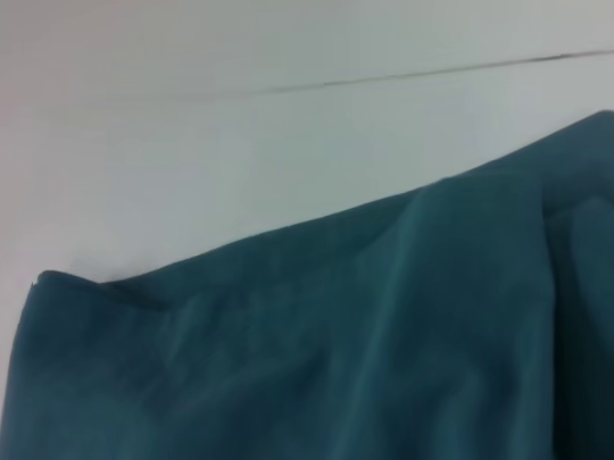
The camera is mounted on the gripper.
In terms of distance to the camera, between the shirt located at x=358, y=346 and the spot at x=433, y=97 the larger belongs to the spot at x=433, y=97.
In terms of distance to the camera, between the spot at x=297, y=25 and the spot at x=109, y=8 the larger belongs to the spot at x=109, y=8.
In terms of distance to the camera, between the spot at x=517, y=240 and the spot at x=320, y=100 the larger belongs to the spot at x=320, y=100.
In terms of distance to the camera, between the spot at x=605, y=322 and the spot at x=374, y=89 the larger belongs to the spot at x=374, y=89.
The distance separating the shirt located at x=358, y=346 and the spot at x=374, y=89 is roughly 0.137m.
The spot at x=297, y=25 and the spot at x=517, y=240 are 0.203m apart.
